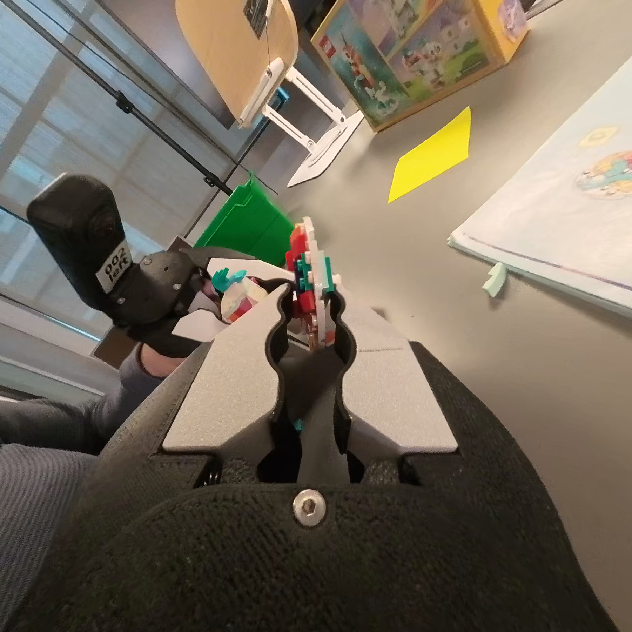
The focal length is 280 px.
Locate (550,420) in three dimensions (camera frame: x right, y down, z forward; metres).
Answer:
(0.087, 0.038, 0.106)

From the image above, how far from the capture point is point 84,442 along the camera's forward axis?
318 mm

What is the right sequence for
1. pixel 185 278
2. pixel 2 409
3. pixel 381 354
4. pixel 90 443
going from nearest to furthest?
1. pixel 381 354
2. pixel 185 278
3. pixel 2 409
4. pixel 90 443

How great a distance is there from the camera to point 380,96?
36.2 cm

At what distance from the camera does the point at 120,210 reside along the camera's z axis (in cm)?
252.6

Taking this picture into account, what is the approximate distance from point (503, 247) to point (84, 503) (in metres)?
0.193

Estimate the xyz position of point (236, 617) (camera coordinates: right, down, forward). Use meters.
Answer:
(-0.011, 0.041, 0.040)

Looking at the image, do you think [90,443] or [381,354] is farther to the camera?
[90,443]

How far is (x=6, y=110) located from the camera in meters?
2.053

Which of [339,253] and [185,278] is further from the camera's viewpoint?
[339,253]

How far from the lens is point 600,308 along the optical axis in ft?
0.372

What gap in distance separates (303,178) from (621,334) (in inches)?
24.02

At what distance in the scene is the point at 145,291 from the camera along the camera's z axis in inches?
8.63

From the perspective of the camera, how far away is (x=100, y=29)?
2032 millimetres

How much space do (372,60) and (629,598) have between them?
0.447 meters

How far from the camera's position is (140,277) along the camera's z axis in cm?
22.6

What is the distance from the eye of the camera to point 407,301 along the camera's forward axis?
19.2cm

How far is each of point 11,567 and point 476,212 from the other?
36.4 centimetres

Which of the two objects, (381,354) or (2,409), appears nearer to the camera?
(381,354)

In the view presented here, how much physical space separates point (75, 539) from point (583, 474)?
136 millimetres

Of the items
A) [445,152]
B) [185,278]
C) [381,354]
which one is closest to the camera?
[381,354]

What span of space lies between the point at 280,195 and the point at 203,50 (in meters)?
0.319

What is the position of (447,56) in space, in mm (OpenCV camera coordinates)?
(130, -257, 275)
